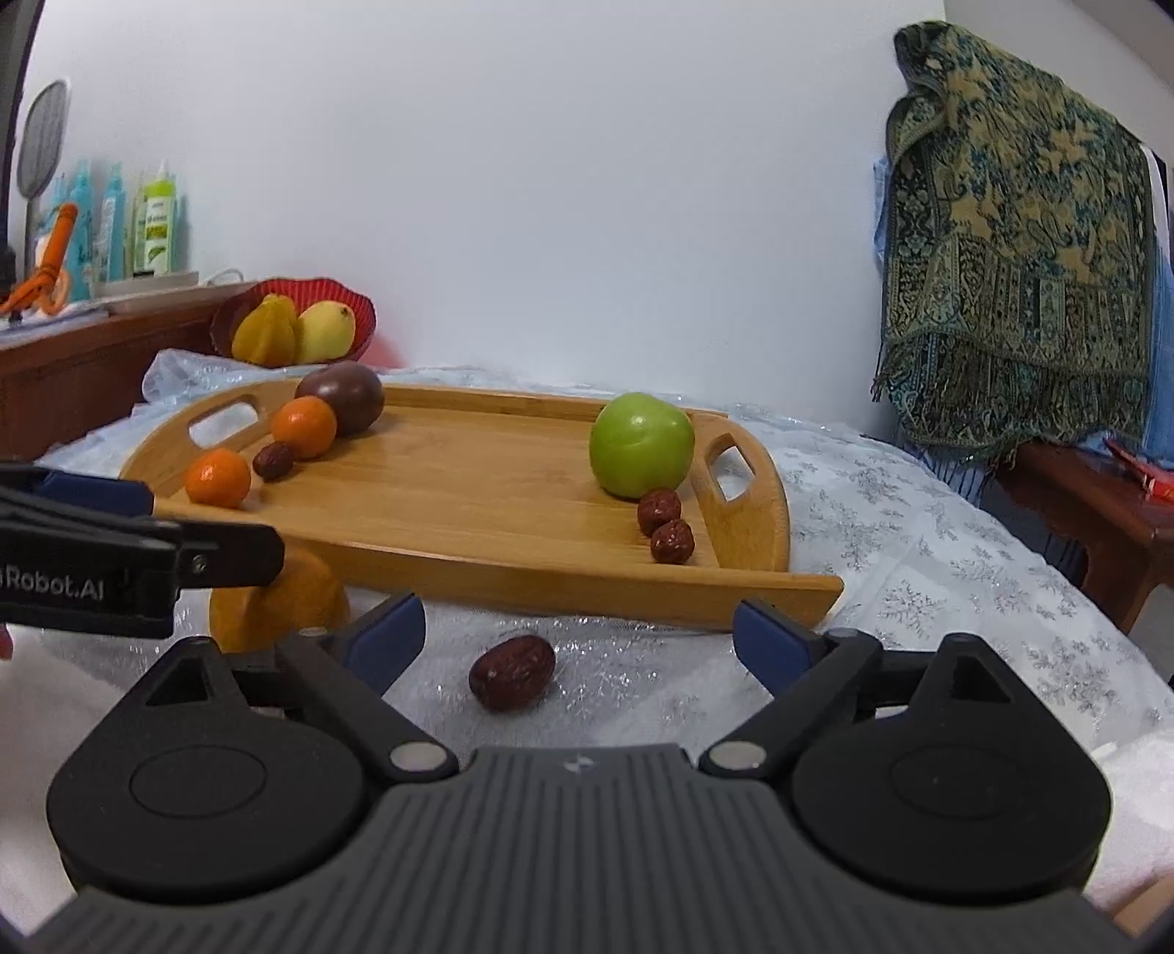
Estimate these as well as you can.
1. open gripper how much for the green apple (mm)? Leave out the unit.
56
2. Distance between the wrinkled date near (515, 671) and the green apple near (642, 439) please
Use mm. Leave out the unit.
150
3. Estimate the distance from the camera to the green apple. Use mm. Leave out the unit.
283
